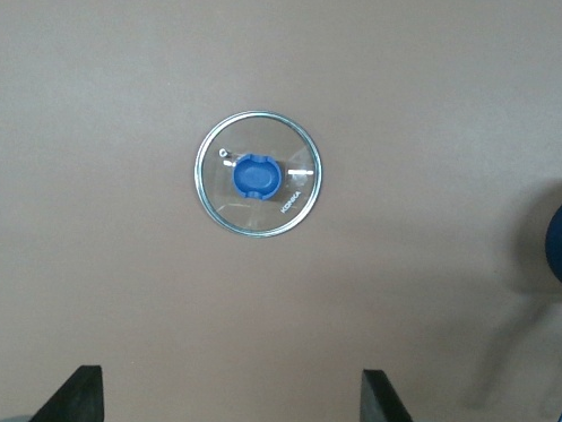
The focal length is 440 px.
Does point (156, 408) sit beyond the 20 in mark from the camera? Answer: yes
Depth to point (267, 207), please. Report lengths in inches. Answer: approximately 24.1 in
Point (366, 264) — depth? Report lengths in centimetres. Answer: approximately 62.3 cm
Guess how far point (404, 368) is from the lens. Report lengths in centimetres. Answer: approximately 64.0 cm
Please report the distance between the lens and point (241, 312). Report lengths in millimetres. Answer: approximately 630 mm
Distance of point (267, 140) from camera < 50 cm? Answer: no
